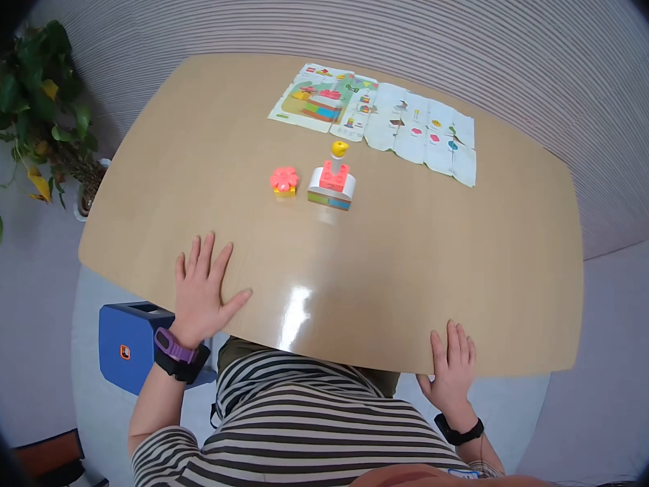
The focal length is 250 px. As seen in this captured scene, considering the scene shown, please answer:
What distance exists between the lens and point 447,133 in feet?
1.41

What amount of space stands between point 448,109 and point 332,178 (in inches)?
14.60

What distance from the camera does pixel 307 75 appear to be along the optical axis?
0.45 m

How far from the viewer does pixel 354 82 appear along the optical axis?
452mm

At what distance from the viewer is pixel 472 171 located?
0.41 m

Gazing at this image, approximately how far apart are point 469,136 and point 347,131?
0.27m

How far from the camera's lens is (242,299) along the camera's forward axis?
1.082 ft

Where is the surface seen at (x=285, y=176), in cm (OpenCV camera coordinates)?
(-5.6, -9.6, 34.7)

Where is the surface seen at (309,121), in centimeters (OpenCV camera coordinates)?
(-2.9, -22.2, 41.8)

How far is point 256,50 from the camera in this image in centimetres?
45.6

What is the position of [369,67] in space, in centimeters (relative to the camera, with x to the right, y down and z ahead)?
(9.9, -40.3, 46.1)

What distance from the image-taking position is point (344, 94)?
438 millimetres

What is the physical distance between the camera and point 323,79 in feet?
1.47

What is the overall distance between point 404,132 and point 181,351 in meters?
0.51

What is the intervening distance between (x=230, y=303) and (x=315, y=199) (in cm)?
19.1

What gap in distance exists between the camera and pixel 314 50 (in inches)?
17.37
